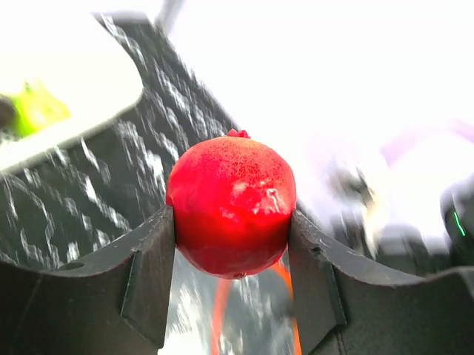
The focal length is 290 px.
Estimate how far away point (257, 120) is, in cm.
73.9
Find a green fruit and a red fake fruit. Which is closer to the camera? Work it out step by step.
Green fruit: pixel (40, 110), depth ~ 40.1 cm
Red fake fruit: pixel (231, 191), depth ~ 12.6 cm
Comparison: 12.6 < 40.1
Answer: red fake fruit
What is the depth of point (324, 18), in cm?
56.1
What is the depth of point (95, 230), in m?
0.435
